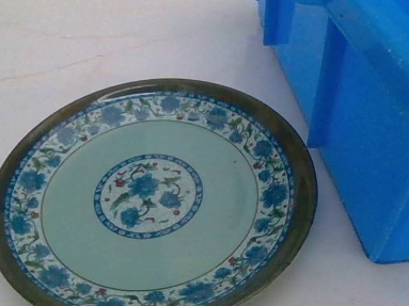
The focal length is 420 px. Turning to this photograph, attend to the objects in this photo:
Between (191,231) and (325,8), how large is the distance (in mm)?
103

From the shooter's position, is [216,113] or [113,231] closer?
[113,231]

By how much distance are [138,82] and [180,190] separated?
7.6cm

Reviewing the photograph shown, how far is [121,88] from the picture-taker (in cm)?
24.2

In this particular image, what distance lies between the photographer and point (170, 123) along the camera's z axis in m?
0.236

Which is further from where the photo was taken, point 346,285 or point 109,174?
point 109,174

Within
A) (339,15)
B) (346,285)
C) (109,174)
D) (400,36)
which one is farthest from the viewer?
(109,174)

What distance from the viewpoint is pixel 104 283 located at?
167 millimetres

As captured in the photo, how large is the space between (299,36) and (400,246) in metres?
0.112

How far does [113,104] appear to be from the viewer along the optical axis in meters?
0.239

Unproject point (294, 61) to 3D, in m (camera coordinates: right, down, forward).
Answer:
(0.048, -0.050, 0.239)

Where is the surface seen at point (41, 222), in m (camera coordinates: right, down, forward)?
(-0.077, 0.033, 0.189)

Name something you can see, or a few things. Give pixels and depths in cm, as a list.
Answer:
- blue plastic bin (396, 127): 14.0 cm
- teal-grey patterned plate (152, 203): 19.9 cm

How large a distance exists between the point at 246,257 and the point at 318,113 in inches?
2.82

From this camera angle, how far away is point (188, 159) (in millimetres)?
218

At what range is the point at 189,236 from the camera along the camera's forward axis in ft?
0.606

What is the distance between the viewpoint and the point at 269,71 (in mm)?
279

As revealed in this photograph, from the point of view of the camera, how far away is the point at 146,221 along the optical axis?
0.628 feet
